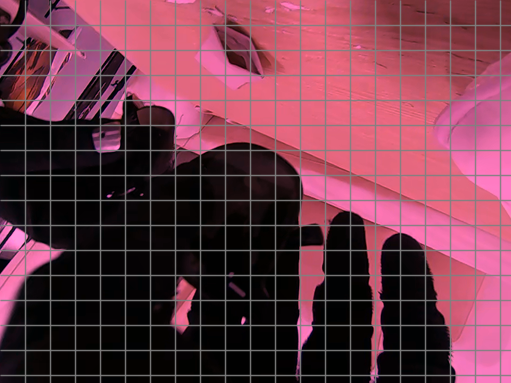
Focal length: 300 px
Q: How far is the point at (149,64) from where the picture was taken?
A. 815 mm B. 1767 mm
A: A.
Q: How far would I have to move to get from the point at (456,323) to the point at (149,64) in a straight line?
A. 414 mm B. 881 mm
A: B.
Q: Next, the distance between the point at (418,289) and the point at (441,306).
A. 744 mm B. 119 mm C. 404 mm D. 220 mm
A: C.
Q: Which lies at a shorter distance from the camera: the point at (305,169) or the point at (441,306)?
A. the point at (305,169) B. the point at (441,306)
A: B.
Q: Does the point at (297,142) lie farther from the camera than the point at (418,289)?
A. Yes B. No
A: A.
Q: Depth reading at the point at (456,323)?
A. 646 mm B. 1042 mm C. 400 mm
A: C.
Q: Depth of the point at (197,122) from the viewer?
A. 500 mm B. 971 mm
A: B.
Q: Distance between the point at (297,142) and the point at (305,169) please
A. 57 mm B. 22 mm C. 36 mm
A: A.
